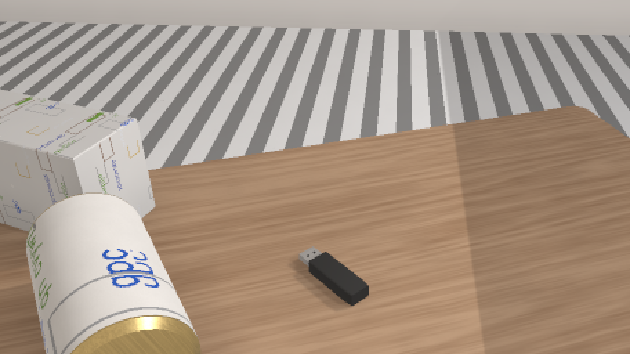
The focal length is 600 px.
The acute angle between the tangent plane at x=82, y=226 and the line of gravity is 88°.
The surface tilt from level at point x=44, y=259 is 44°.
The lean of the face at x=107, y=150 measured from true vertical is 0°.
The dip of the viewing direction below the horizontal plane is 33°.
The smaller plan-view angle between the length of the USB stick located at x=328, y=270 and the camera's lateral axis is 52°.
